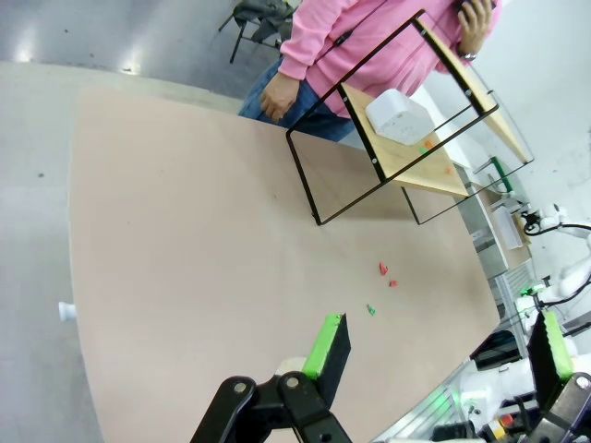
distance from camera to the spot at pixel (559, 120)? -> 1802 millimeters
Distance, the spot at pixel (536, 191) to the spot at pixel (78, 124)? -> 2530 millimeters
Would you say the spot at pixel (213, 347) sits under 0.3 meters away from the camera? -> no
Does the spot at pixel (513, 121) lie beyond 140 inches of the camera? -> no
